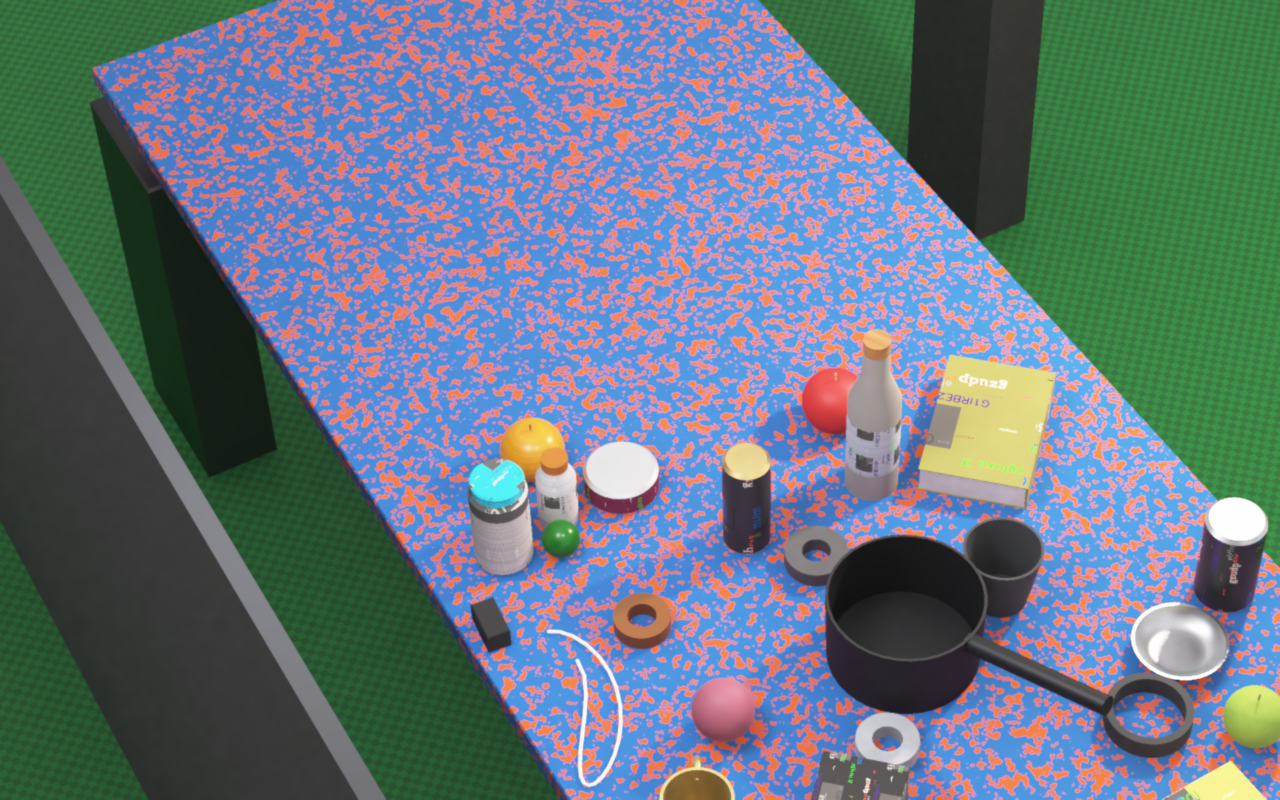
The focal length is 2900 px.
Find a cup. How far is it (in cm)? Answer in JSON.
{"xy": [1005, 562], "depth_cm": 316.8}
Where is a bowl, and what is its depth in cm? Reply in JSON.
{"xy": [1180, 641], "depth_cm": 310.9}
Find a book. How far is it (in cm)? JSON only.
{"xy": [986, 431], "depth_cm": 327.9}
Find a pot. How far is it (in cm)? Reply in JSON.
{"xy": [920, 629], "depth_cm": 313.1}
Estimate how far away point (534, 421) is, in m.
3.27
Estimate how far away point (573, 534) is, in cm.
319.4
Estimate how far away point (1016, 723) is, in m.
3.05
